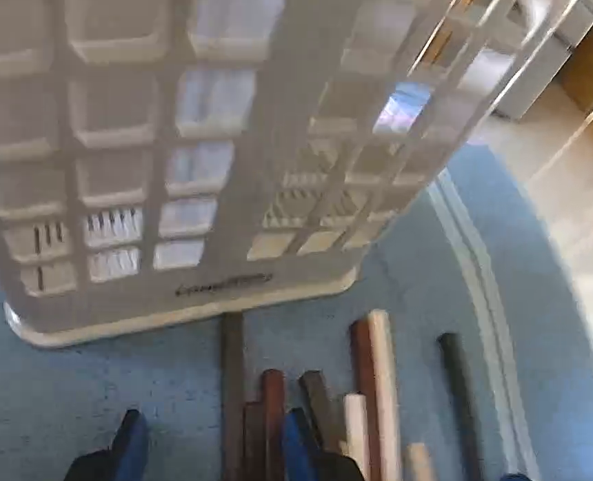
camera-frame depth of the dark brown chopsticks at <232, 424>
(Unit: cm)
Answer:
10.1 centimeters
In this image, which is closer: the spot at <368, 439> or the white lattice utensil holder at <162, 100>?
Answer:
the white lattice utensil holder at <162, 100>
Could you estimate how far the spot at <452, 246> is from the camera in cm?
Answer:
17.0 centimeters
